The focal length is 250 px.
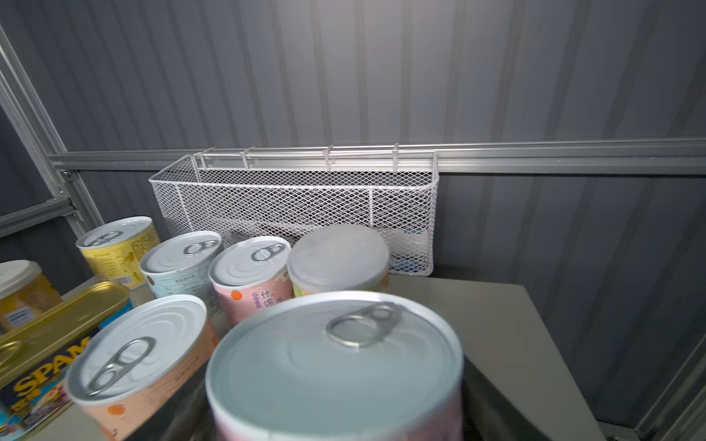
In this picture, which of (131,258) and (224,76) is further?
(224,76)

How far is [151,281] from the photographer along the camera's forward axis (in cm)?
22.8

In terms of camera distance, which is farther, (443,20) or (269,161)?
(269,161)

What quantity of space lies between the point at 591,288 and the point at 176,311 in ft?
1.71

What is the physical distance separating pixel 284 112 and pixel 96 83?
0.38 metres

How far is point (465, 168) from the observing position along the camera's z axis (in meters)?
0.32

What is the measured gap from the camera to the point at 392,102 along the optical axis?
0.33 m

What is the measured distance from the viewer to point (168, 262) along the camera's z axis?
0.24 m

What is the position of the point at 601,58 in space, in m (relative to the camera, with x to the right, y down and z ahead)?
(0.273, -0.152, 0.258)

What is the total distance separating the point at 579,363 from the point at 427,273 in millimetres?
379

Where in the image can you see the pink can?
[336, 373]

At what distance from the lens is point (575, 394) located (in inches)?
6.46

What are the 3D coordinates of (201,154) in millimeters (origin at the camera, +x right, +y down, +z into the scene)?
(-232, -95, 417)

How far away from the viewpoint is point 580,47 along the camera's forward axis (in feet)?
0.85

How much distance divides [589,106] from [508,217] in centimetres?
14.4

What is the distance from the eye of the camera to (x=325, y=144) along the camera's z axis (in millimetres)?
380

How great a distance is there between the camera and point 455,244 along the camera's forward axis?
0.39 metres

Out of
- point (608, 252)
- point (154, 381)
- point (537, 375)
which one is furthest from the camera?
point (608, 252)
